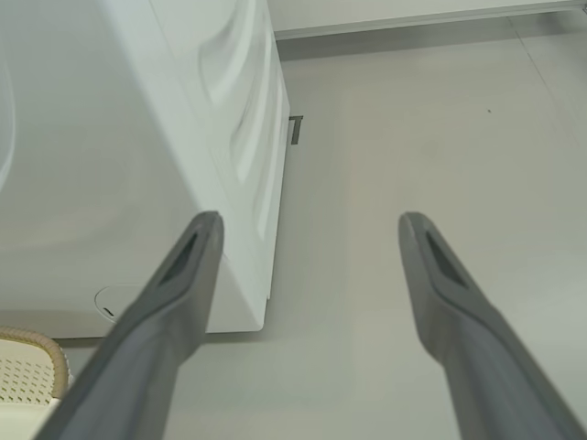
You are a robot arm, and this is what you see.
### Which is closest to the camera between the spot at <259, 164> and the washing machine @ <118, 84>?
The washing machine @ <118, 84>.

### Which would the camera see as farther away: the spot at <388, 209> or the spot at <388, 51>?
The spot at <388, 51>.

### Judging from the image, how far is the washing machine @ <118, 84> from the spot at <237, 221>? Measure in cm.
19.4 centimetres.

